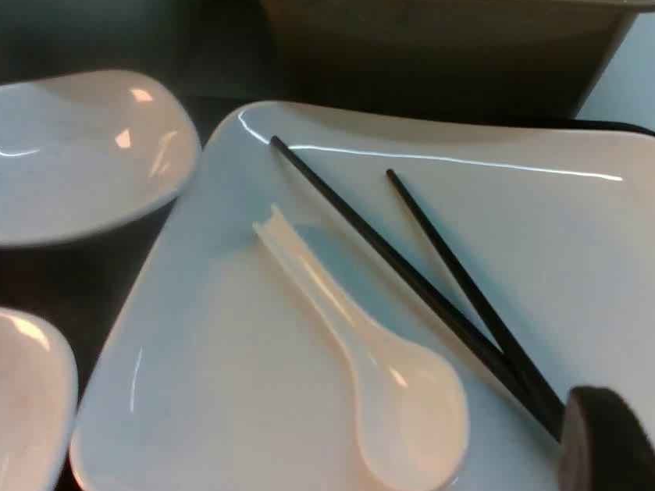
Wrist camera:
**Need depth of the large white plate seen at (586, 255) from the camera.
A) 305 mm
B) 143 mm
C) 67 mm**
A

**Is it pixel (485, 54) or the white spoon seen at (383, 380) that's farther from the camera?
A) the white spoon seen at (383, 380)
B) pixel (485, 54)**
B

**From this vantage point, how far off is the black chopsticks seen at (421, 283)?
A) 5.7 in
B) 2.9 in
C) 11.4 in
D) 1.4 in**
C

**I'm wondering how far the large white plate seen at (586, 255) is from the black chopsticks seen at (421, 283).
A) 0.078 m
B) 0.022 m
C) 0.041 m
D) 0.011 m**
A

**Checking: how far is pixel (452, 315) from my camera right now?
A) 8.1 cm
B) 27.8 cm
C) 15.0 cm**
B

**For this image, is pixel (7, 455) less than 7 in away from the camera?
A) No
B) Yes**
A

